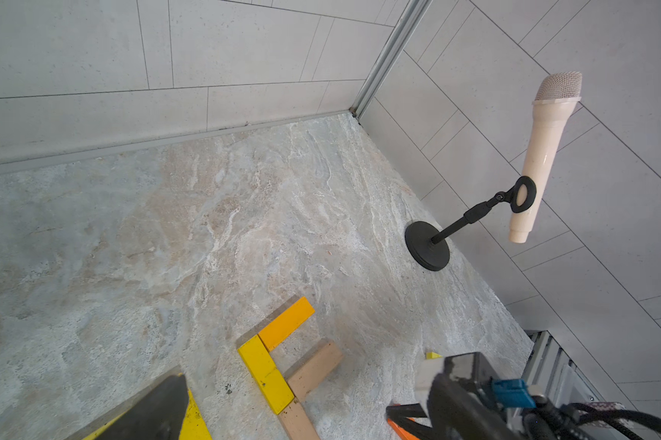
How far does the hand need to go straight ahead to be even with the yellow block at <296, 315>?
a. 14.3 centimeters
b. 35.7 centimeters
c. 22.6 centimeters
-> c.
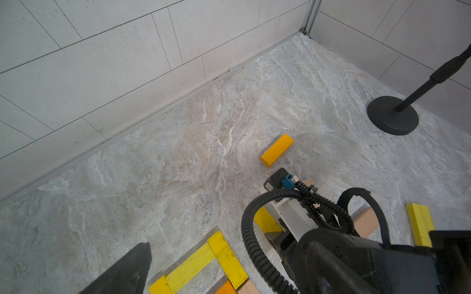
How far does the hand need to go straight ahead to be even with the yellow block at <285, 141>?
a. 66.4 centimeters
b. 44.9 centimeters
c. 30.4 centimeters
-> c.
